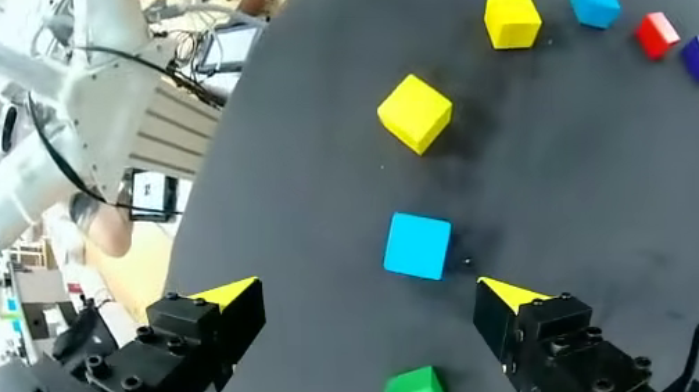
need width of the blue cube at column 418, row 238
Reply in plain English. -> 0.030 m, roughly.
